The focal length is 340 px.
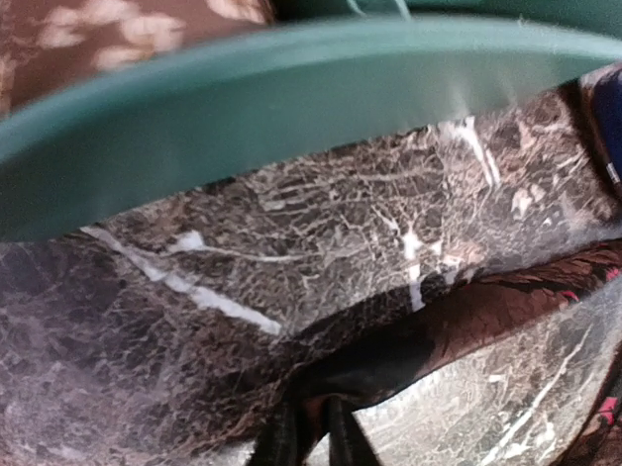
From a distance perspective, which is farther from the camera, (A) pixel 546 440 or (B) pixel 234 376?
(A) pixel 546 440

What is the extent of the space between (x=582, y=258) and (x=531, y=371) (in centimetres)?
6.9

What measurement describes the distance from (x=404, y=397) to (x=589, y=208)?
15.6 cm

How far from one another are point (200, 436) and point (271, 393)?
31mm

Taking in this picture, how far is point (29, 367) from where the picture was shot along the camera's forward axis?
88mm

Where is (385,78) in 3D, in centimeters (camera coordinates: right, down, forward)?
(1.1, -2.3, 4.6)

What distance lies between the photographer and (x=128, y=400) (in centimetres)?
9.7

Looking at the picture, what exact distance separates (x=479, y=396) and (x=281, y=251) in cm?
11.0

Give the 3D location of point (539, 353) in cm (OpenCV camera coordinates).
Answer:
(11.6, 6.1, 13.8)

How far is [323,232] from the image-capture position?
0.117 meters

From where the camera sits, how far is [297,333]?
0.112 meters

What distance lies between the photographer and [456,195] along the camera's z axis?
131mm

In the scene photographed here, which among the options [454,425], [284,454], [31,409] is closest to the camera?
[284,454]

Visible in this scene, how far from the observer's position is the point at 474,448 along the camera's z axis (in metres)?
0.127

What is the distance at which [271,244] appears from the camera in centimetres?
11.2

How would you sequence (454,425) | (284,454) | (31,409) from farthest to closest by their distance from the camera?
(454,425) > (31,409) > (284,454)

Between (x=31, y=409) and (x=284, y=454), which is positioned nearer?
(x=284, y=454)

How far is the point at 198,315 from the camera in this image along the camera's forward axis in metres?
0.105

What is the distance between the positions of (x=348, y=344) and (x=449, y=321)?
1.59 inches

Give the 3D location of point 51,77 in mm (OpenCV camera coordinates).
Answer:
(-33, -20, 32)

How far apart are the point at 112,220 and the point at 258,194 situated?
0.051m

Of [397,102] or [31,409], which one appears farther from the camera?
[31,409]

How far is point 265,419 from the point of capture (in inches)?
4.22
